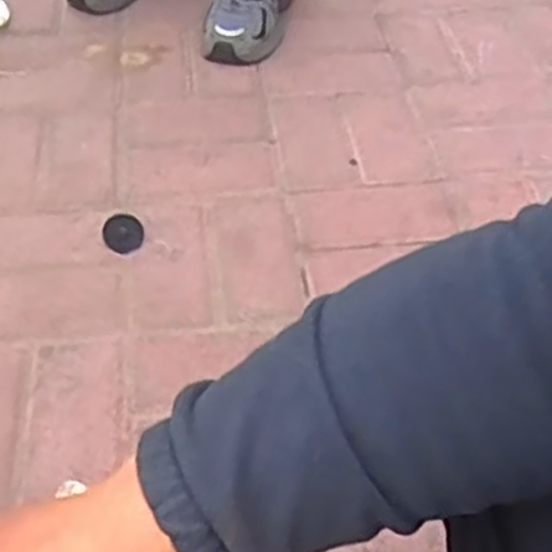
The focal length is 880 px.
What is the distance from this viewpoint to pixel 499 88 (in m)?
1.21

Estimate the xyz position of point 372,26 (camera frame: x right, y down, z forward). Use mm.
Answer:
(148, -382, 1323)

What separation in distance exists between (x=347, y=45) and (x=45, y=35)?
0.45m

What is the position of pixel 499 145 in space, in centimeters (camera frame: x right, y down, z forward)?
(29.0, -17.0, 114.1)

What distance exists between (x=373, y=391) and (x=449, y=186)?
30.59 inches

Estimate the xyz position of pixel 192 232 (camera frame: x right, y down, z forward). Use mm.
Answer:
(-97, -51, 1022)

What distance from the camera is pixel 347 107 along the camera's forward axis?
46.75 inches

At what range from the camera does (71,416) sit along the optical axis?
2.781 ft

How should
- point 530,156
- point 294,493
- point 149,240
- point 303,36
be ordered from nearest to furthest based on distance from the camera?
point 294,493
point 149,240
point 530,156
point 303,36

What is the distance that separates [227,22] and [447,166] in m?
0.38

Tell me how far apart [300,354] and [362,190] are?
73.5 centimetres

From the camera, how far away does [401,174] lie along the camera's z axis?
109.5 cm

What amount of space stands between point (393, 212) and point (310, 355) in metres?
0.71

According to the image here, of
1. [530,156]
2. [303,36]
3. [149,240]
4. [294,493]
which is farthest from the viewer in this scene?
[303,36]

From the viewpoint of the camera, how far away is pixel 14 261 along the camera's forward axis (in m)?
0.97

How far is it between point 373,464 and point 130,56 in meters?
0.99

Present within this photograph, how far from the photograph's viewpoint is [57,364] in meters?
0.89

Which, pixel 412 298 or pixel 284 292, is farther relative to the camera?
pixel 284 292

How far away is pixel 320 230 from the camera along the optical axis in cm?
102.8

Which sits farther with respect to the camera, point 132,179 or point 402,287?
point 132,179

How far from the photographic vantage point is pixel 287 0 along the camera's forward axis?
1.33 m

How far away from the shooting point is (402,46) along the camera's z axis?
1.28 meters
